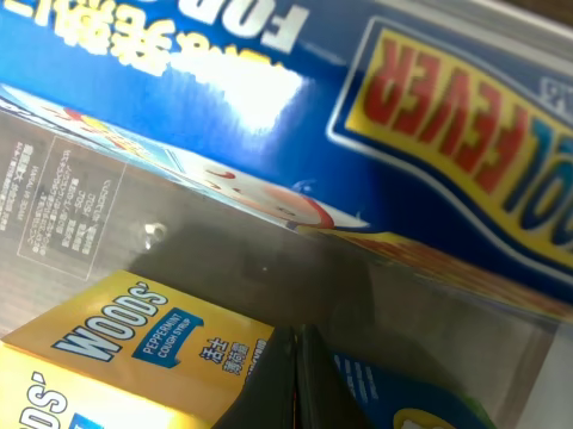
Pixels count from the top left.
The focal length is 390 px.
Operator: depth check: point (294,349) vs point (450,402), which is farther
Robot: point (450,402)
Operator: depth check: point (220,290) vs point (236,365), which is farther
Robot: point (220,290)
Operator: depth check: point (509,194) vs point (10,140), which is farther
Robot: point (10,140)
